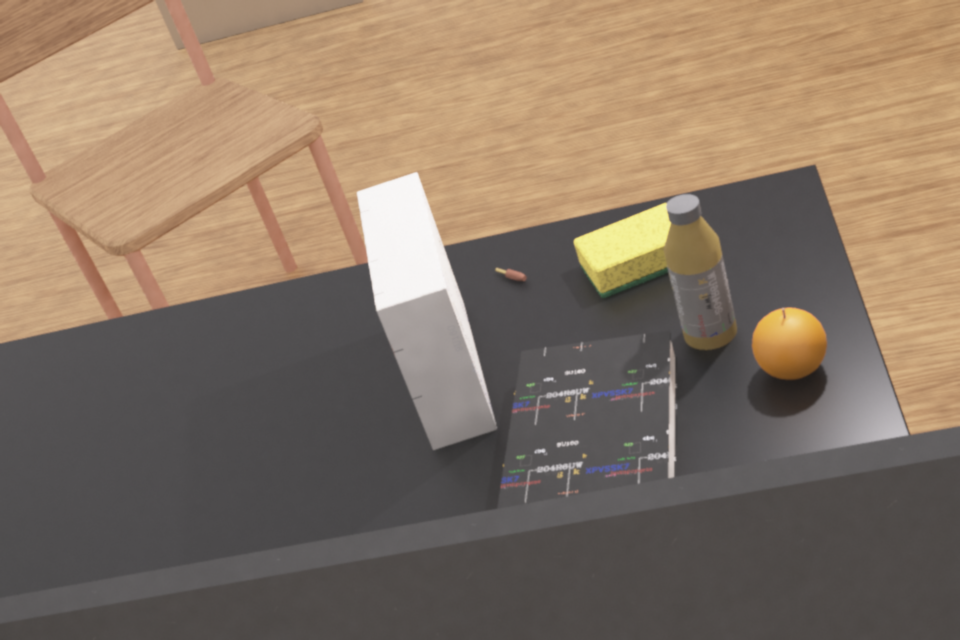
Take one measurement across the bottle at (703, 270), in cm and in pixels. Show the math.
Actual size ≈ 4.9 cm
Opposite edges: (670, 277), (723, 266)
Apparent size = √((723 - 670)² + (277 - 266)²) = 54 px
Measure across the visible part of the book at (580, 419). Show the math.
Actual size ≈ 15.0 cm
Opposite edges: (509, 429), (676, 406)
Apparent size = √((676 - 509)² + (429 - 406)²) = 169 px
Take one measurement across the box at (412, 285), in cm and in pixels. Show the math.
Actual size ≈ 27.0 cm
Opposite edges: (379, 185), (464, 439)
Apparent size = √((464 - 379)² + (439 - 185)²) = 268 px
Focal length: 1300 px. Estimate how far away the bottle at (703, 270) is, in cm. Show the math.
Distance from the camera = focal length × actual size / apparent size = 1300 × 4.9 / 54 = 118.0 cm
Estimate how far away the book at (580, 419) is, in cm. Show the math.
Distance from the camera = focal length × actual size / apparent size = 1300 × 15.0 / 169 = 115.4 cm
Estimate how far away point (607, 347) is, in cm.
122.8
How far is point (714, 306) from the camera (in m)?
1.209
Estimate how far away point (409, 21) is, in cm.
373.5
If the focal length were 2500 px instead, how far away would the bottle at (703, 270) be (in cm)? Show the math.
Distance from the camera = focal length × actual size / apparent size = 2500 × 4.9 / 54 = 226.9 cm
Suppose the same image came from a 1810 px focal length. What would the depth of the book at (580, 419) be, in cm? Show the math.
Distance from the camera = focal length × actual size / apparent size = 1810 × 15.0 / 169 = 160.7 cm
